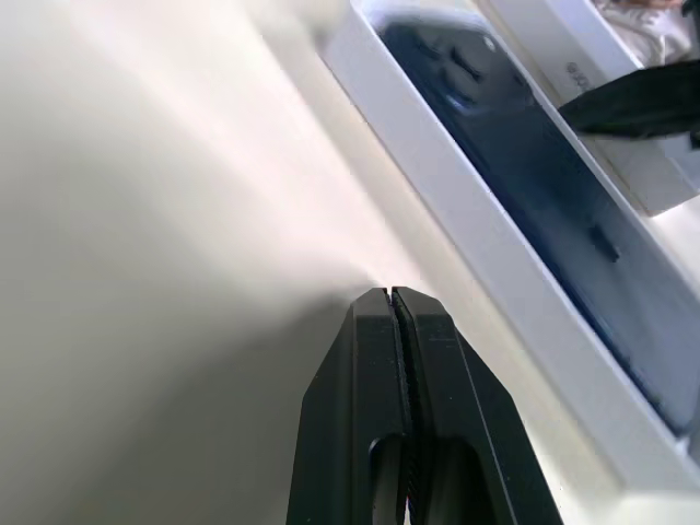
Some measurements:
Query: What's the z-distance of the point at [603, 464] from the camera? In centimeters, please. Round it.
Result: 12 cm.
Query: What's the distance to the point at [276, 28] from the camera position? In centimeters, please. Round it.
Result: 14 cm.
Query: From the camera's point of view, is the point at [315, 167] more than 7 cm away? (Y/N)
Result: Y.
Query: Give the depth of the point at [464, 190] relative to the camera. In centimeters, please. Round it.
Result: 12 cm.
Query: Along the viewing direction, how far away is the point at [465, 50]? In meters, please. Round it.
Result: 0.15 m.
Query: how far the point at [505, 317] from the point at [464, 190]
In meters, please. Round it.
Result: 0.04 m.
